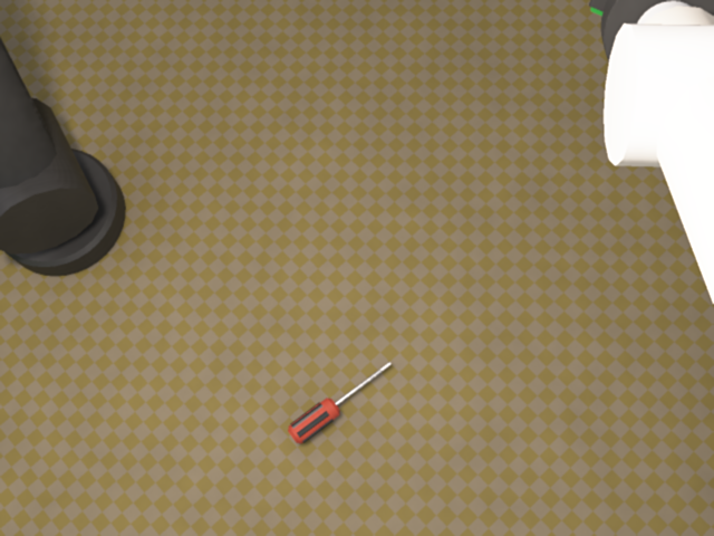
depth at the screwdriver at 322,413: 73.0 centimeters
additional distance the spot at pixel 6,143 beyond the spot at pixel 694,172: 24.9 centimeters
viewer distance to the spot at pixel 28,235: 72.4 centimeters
